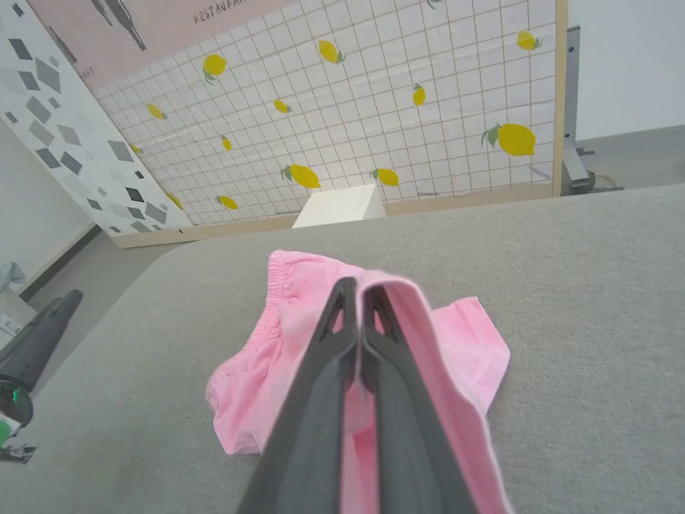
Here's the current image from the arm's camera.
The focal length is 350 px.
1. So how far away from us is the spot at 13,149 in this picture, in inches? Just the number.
63.1
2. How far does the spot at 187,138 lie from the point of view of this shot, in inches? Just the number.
43.4
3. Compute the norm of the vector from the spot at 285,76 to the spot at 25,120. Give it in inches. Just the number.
41.7
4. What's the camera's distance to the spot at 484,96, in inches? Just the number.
30.6
